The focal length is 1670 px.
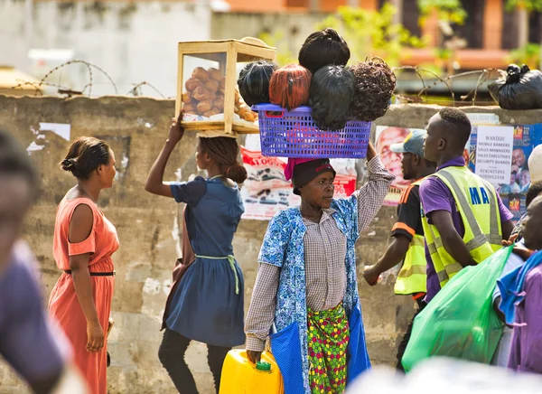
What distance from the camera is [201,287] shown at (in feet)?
36.3

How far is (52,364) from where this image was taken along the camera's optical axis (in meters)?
4.37

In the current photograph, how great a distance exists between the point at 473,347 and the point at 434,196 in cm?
198

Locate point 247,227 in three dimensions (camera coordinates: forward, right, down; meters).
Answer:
(13.35, -0.18, 0.24)

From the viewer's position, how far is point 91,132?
1366 centimetres

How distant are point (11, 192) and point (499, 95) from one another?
30.2 ft

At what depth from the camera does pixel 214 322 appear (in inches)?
435

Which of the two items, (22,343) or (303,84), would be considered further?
(303,84)

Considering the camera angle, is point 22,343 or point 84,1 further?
point 84,1

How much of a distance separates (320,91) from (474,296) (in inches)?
66.4

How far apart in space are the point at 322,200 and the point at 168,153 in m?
1.87

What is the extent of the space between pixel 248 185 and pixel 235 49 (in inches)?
121

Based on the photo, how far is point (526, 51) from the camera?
51906mm

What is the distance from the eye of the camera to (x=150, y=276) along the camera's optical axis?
44.4 ft

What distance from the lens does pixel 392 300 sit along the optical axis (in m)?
13.2

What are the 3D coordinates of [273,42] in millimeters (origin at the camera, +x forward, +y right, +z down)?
(44250, 60, -4098)

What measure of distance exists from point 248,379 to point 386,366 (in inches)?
176

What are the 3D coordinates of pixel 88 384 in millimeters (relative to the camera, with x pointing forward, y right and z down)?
(9953, -1088, 1115)

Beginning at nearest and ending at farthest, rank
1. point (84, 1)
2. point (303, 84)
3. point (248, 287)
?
point (303, 84)
point (248, 287)
point (84, 1)

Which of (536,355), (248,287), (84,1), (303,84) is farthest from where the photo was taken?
(84,1)

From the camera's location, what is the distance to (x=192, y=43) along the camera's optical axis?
10.5m

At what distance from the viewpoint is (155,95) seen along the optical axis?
41.9m

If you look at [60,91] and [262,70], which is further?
[60,91]
